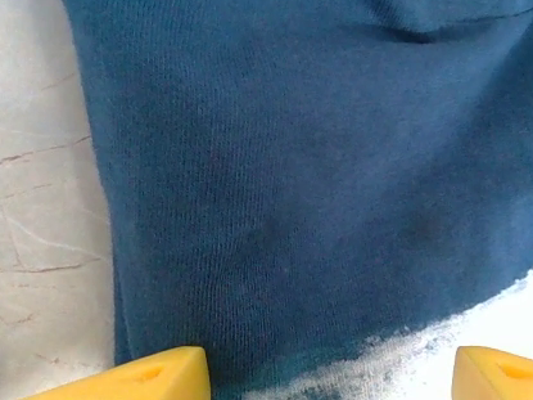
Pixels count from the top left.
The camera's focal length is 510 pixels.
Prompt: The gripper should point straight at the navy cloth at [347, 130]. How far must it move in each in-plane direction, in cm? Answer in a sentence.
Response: In its own frame, the gripper should go toward the navy cloth by 0.5 centimetres to the right and 2.9 centimetres up.

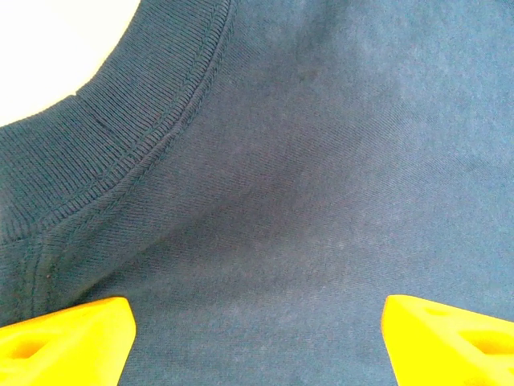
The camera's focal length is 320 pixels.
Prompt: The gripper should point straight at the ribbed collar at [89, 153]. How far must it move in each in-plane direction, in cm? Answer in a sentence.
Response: In its own frame, the gripper should go toward the ribbed collar at [89, 153] by 4.4 centimetres to the left and 4.5 centimetres up.

